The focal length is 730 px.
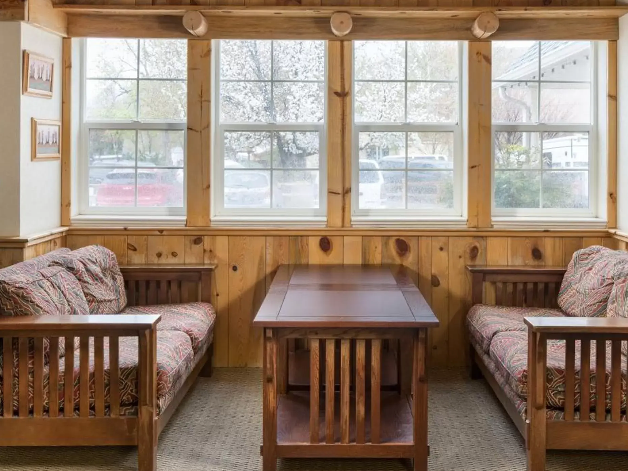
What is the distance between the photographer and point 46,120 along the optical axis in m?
4.27

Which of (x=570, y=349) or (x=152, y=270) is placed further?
(x=152, y=270)

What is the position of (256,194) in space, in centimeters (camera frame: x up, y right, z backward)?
(26, -37, -470)

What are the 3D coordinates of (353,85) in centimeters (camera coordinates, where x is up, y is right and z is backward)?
(95, 25, -458)

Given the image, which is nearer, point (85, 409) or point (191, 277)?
point (85, 409)

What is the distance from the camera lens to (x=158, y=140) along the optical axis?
4.67 metres

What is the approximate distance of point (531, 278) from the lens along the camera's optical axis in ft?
14.3

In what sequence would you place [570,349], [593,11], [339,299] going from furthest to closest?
[593,11]
[339,299]
[570,349]

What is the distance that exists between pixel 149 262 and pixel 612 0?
3.30 m

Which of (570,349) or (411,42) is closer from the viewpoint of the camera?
(570,349)

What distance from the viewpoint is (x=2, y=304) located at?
120 inches

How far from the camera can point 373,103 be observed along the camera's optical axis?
463 cm

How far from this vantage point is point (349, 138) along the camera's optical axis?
4.56 metres

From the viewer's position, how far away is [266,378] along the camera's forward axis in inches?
117

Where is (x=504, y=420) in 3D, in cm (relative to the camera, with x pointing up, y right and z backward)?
(-92, 95, -361)

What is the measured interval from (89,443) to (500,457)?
1728mm

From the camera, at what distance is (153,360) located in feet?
9.75

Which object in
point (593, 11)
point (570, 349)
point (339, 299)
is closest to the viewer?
point (570, 349)

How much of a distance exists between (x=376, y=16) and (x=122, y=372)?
2.65 metres

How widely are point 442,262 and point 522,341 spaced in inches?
46.4

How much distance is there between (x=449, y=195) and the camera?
15.3 ft

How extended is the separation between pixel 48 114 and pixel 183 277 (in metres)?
1.24

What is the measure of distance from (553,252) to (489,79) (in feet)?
3.76
